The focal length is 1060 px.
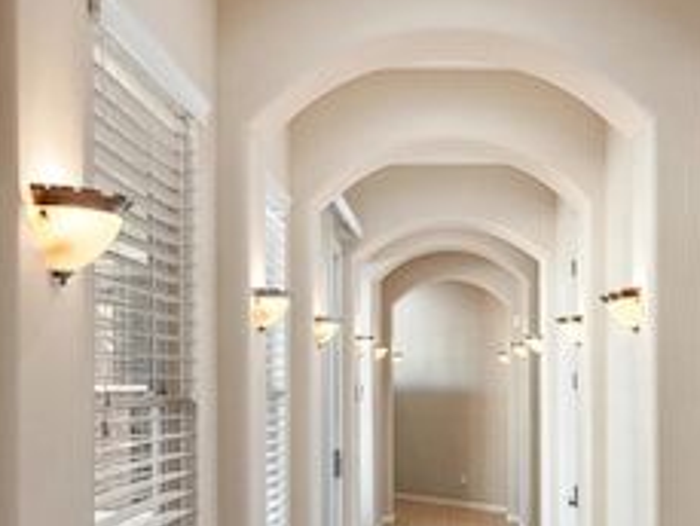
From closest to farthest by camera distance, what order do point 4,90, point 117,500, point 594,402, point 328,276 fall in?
point 4,90
point 117,500
point 594,402
point 328,276

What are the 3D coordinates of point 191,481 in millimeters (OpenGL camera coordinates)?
(-534, -750, -3643)

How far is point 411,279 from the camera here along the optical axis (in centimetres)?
1377

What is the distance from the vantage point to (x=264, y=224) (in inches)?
186

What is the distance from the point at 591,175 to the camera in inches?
235

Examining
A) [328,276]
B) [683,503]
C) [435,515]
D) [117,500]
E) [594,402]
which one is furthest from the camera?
[435,515]

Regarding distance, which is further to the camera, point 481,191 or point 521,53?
point 481,191

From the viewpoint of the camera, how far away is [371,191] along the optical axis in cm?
878

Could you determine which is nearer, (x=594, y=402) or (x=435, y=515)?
(x=594, y=402)

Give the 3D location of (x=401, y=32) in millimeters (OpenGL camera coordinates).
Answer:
(211, 864, -4154)

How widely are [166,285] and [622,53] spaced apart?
1919mm

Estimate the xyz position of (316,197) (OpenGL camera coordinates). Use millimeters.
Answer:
(-168, 350, -6008)

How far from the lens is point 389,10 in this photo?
4.16m

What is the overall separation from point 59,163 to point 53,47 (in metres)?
0.24

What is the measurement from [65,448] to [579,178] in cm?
418

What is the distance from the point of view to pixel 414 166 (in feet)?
28.6

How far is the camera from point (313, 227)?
237 inches

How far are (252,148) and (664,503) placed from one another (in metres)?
2.07

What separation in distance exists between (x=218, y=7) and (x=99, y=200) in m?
2.12

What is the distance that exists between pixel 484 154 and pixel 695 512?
11.2ft

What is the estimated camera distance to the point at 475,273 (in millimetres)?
13616

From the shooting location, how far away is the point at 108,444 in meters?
2.86

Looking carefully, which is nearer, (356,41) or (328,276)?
(356,41)
